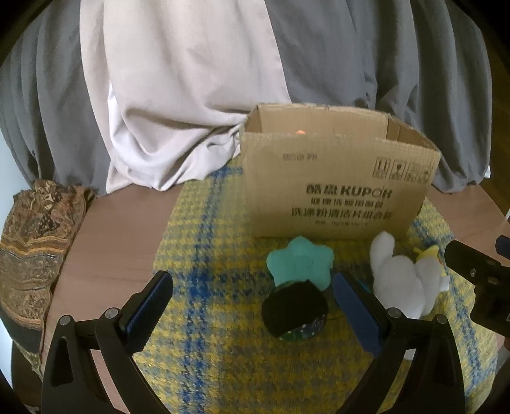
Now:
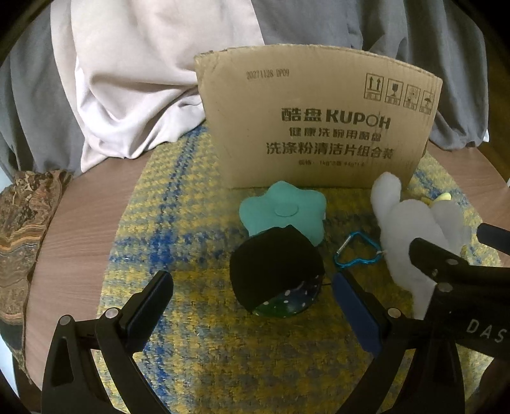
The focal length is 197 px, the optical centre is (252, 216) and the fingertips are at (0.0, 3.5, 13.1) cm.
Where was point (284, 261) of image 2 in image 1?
[303, 305]
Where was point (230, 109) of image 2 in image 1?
[266, 179]
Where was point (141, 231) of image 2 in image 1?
[178, 267]
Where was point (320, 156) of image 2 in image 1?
[332, 218]
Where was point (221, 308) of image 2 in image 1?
[250, 333]
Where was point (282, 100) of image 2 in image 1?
[308, 178]
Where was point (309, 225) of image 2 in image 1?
[319, 274]
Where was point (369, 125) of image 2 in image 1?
[374, 196]
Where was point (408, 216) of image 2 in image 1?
[396, 269]
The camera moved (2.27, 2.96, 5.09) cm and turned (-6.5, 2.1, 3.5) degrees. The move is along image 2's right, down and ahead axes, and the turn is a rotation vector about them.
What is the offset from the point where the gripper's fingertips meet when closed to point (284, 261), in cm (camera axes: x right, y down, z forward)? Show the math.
Match in image 1: (303, 305)
Lens distortion: too large to triangulate
Depth by eye ≈ 10.4 cm
Right of the camera = (x - centre x) * depth / focal length = (284 - 252) * 10.4 / 197 = 1.7 cm
Down from the camera = (y - centre y) * depth / focal length = (261 - 216) * 10.4 / 197 = 2.4 cm
Offset = (right, down, depth) - fingertips = (1.7, 2.4, 10.4) - (0.0, 3.5, 13.1) = (1.7, -1.1, -2.7) cm
Between the fingers? maybe
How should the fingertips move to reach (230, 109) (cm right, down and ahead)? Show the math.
Match in image 1: (266, 179)
Lens distortion: too large to triangulate
Depth by eye ≈ 14.7 cm
Right of the camera ≈ -1.9 cm
Down from the camera ≈ -9.0 cm
Offset = (right, down, depth) - fingertips = (-1.9, -9.0, 14.7) - (0.0, 3.5, 13.1) = (-1.9, -12.5, 1.6) cm
Between the fingers? no
